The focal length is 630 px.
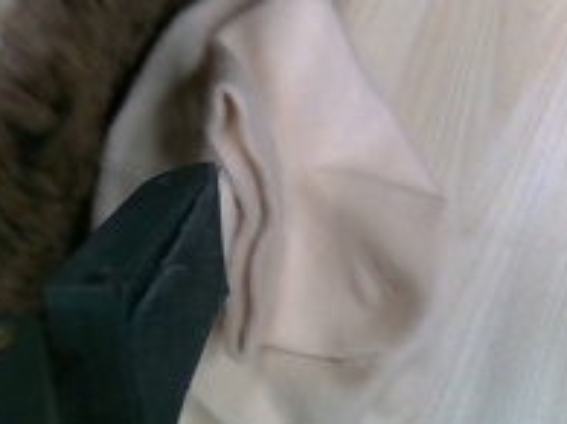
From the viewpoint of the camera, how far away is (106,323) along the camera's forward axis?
70 millimetres

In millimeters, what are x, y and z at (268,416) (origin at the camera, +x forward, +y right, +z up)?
(181, -3, -56)

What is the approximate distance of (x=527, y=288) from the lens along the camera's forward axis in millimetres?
197

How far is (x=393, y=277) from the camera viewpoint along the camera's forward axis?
0.625 ft

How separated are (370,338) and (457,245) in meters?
0.040

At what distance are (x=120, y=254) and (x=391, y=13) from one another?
0.151m

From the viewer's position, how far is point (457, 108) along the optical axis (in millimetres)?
199

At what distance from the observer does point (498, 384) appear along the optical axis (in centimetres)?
19.2

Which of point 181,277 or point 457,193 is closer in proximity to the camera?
point 181,277

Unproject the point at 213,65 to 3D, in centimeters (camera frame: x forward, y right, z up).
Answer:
(14.8, -1.6, 3.4)

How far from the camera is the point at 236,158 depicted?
0.479 feet

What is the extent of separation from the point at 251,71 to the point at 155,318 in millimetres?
89

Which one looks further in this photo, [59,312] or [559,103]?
[559,103]

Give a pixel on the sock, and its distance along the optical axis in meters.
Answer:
[318, 251], 0.187 meters

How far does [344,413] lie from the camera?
0.184 metres

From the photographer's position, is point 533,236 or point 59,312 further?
point 533,236

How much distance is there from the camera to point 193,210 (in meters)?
0.089

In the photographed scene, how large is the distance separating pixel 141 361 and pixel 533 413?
15.9cm
